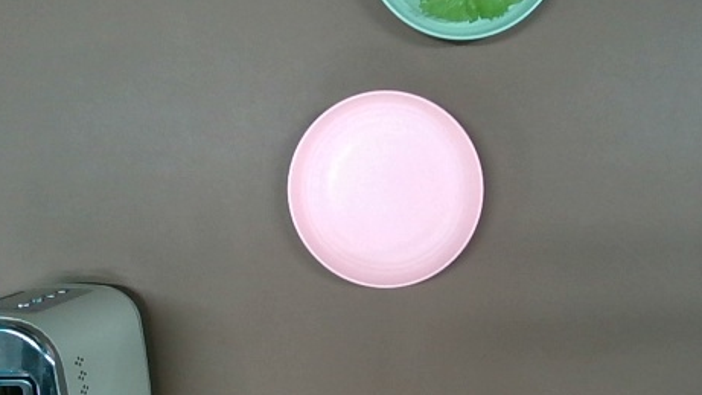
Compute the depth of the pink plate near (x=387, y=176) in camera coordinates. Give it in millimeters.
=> About 618 millimeters.
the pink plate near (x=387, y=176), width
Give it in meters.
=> About 0.199 meters.
